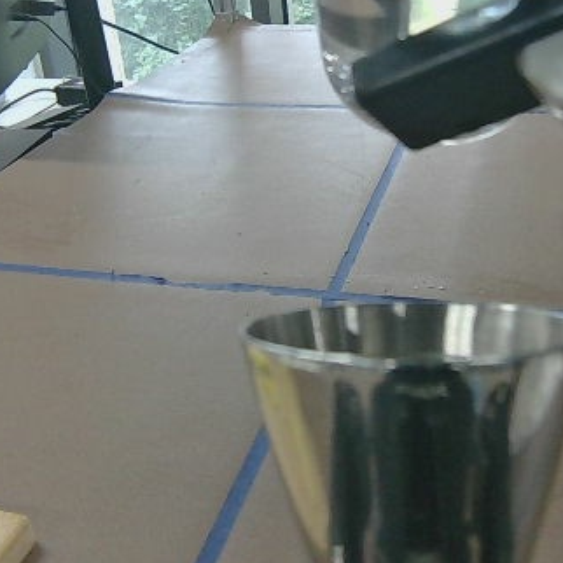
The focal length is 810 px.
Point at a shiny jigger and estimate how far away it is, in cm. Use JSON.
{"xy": [418, 417], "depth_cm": 14.5}
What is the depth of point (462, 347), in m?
0.216
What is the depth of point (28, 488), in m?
0.433
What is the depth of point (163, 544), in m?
0.393
